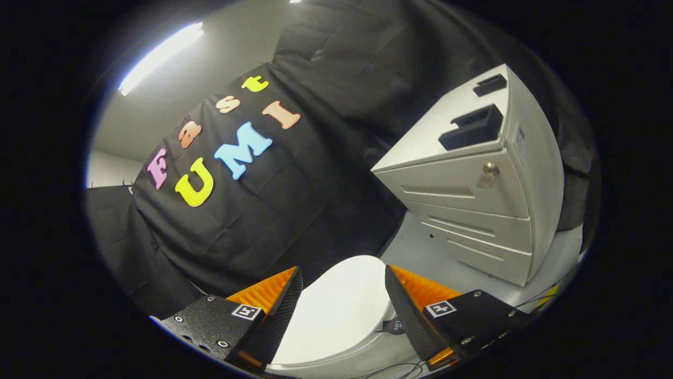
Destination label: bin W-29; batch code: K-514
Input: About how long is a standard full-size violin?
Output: About 60 cm
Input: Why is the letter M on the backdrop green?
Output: The letter M is actually blue, not green.
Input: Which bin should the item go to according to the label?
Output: Bin W-29
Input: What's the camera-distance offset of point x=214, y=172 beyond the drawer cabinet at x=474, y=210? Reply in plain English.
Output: 0.770 meters more distance.
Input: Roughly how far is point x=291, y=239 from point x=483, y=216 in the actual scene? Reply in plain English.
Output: roughly 1.027 meters
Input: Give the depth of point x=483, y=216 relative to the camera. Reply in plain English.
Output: About 0.219 meters from the camera.
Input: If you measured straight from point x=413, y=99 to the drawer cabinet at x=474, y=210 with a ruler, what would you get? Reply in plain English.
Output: About 0.854 meters.
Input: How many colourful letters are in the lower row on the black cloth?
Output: Three letters
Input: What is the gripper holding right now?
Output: The gripper doesn't appear to be holding anything; its fingers are apart.
